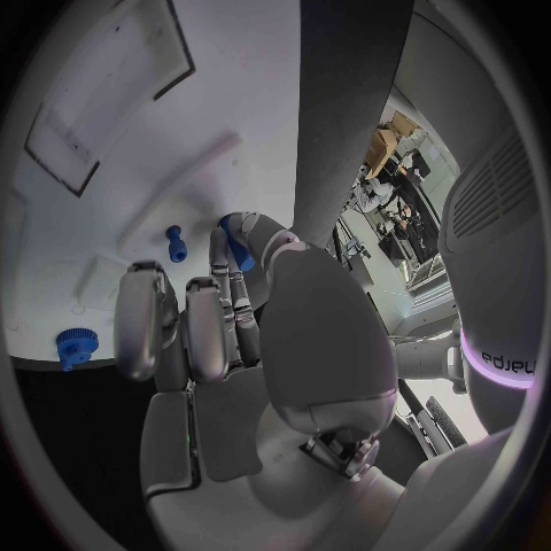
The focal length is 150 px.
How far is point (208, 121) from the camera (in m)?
0.067
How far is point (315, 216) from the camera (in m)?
0.283
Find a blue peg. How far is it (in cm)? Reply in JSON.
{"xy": [175, 242], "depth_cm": 9.8}
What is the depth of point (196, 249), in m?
0.141
